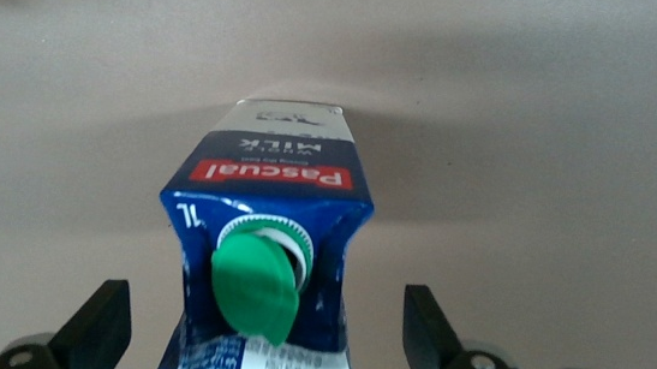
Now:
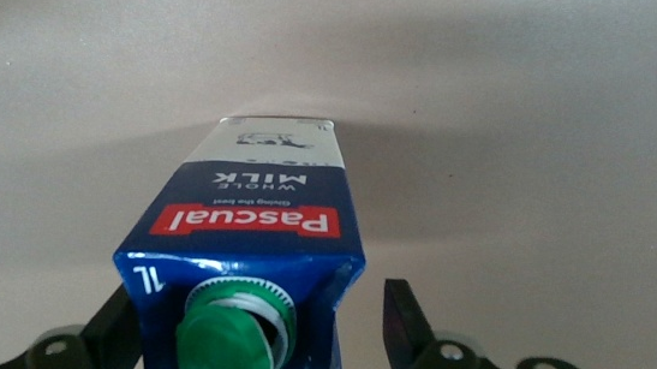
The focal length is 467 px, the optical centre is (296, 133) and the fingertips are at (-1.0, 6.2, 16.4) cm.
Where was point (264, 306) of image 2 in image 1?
[287, 239]
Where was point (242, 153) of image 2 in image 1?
[262, 126]
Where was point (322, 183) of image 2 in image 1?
[335, 151]
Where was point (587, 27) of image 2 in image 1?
[581, 30]
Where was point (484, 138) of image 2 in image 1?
[482, 130]
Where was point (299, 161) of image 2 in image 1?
[314, 134]
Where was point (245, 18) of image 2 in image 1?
[265, 8]
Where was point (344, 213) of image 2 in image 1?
[355, 173]
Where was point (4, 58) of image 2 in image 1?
[40, 35]
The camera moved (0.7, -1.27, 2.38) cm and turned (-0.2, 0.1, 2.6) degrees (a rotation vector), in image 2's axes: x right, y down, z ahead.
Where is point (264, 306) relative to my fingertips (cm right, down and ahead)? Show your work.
In image 1: (287, 239)
Lens distortion: small
With the camera's turn undone = (287, 239) rotated by (0.2, -0.1, -2.6) degrees = (291, 238)
Shift in y = 238 − 306 = -68 px
Pixels from centre = 238 − 133 = 105 px
Depth = (focal length × move down − pixels from centre × move ahead) / shift = (467 × (-1.27) − 105 × 2.38) / (-68) = (-593.09 − 249.9) / (-68) = -842.99 / (-68) = 12.4 cm
Right of the camera = (x − centre x) × depth / focal length = (264 − 296) × 12.4 / 467 = -0.8 cm
Down from the camera = (y − centre y) × depth / focal length = (306 − 133) × 12.4 / 467 = 4.6 cm
From the fingertips = (right, down, depth) − fingertips = (-0.8, 4.6, 12.4) − (-1.0, 6.2, 16.4) = (0.2, -1.6, -4.0) cm
If I closed now, would that point be between the fingertips? no
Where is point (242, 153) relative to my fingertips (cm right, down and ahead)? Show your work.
In image 1: (262, 126)
Lens distortion: small
With the camera's turn undone = (262, 126) rotated by (0.2, -0.1, -2.6) degrees = (261, 126)
Shift in y = 126 − 153 = -27 px
Pixels from centre = 126 − 133 = -7 px
Depth = (focal length × move down − pixels from centre × move ahead) / shift = (467 × (-1.27) − (-7) × 2.38) / (-27) = (-593.09 − (-16.66)) / (-27) = -576.43 / (-27) = 21.3 cm
Right of the camera = (x − centre x) × depth / focal length = (242 − 296) × 21.3 / 467 = -2.5 cm
Down from the camera = (y − centre y) × depth / focal length = (153 − 133) × 21.3 / 467 = 0.9 cm
From the fingertips = (right, down, depth) − fingertips = (-2.5, 0.9, 21.3) − (-1.0, 6.2, 16.4) = (-1.5, -5.3, 4.9) cm
If I closed now, would that point be between the fingertips? no
